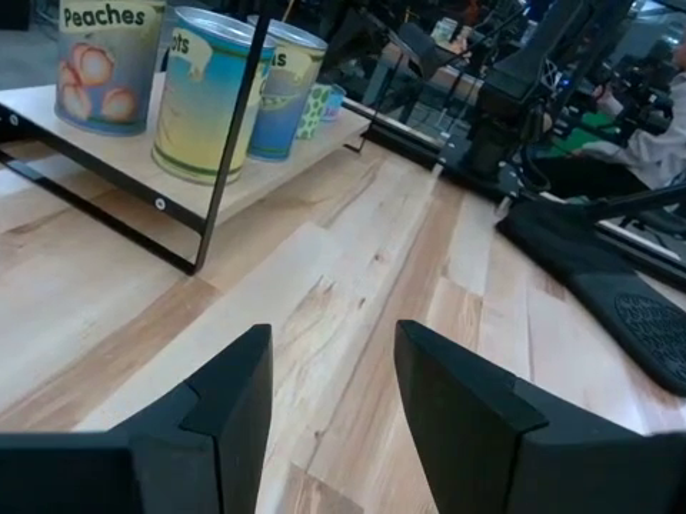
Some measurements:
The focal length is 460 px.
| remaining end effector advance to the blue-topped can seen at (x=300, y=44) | 28.1cm |
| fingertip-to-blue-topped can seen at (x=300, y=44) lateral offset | left: 0.3cm |
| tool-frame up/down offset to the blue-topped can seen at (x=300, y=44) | up: 9.0cm |
